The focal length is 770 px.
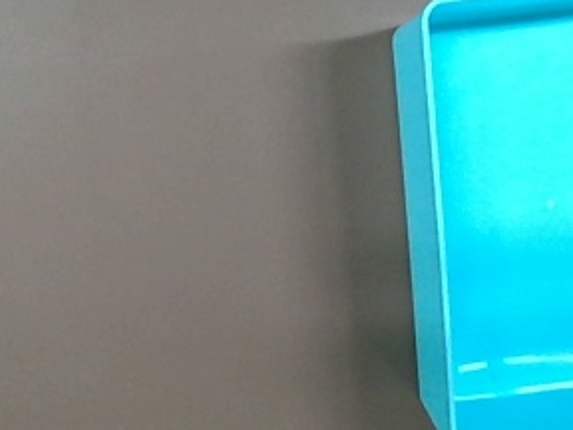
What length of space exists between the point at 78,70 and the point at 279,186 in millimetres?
182

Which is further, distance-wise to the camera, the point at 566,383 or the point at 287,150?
the point at 566,383

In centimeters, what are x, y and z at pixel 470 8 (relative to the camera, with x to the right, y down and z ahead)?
(12.8, -14.6, 56.3)

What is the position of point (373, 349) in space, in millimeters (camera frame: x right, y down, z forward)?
(68, 109, 647)

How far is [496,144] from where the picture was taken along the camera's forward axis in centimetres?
63.5

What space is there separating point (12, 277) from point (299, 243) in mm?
231

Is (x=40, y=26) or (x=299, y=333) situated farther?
(x=299, y=333)

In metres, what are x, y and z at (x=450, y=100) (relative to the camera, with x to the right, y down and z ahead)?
(0.126, -0.090, 0.624)

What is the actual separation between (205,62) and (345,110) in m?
0.115

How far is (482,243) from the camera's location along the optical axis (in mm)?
646

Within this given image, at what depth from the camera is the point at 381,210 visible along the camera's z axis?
2.068 ft

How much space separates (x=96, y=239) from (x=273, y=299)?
0.492 feet

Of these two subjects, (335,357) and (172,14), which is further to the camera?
(335,357)

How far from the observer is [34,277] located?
1.960ft

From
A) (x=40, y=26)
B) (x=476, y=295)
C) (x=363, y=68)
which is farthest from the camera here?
(x=476, y=295)

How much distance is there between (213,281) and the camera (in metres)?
0.619

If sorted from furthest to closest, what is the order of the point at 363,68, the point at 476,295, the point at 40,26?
the point at 476,295
the point at 363,68
the point at 40,26

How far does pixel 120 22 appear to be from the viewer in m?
0.578

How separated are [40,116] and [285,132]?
0.192 m

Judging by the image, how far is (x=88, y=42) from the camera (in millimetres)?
576

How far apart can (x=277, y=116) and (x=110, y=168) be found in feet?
0.450

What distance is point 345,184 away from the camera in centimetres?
62.3

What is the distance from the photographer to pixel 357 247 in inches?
24.89
